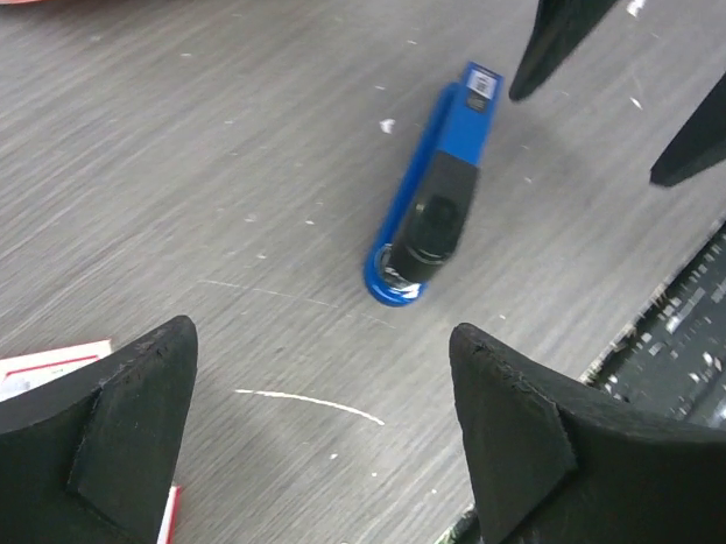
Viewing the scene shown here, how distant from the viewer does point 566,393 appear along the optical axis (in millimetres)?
92

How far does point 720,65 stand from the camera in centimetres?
39.3

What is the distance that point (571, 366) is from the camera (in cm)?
30.1

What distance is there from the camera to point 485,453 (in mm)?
115

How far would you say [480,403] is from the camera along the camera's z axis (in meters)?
0.119

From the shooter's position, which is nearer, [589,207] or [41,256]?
[41,256]

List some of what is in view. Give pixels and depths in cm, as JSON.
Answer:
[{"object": "white-and-red packet", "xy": [27, 375], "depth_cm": 22.6}]

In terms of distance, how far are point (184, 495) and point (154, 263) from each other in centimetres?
11.9

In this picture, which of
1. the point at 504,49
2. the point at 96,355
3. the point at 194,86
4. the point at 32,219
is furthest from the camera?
the point at 504,49

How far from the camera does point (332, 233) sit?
291 mm

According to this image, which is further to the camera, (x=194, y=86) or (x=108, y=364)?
(x=194, y=86)

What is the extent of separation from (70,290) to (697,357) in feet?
1.197

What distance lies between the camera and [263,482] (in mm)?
248

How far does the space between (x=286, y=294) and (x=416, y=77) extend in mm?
169

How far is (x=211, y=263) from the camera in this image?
10.66 inches

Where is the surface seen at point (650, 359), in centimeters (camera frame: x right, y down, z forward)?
(17.2, 5.2, 31.2)

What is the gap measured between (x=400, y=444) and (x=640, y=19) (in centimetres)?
35.9

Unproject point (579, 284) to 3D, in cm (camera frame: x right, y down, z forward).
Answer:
(13.2, 0.8, 31.6)
